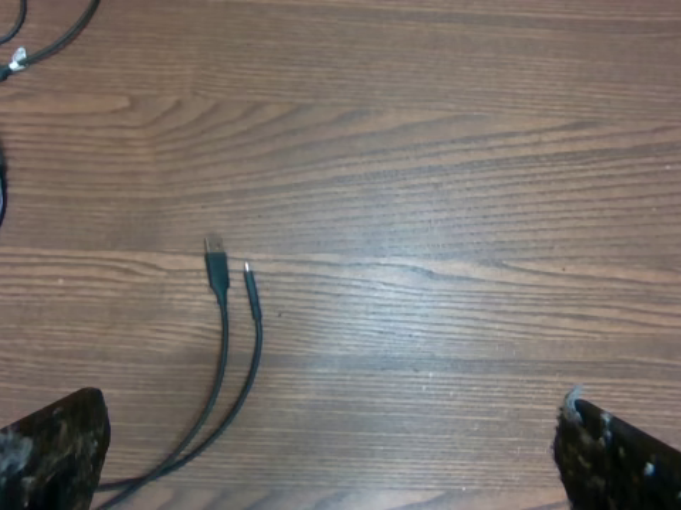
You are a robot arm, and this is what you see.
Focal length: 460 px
In the photo, does the small connector seen at (216, 257) appear to the left of the hand?
Yes.
0.1 m forward along the gripper axis — would that still leave it short of the small connector seen at (216, 257)?
Yes.
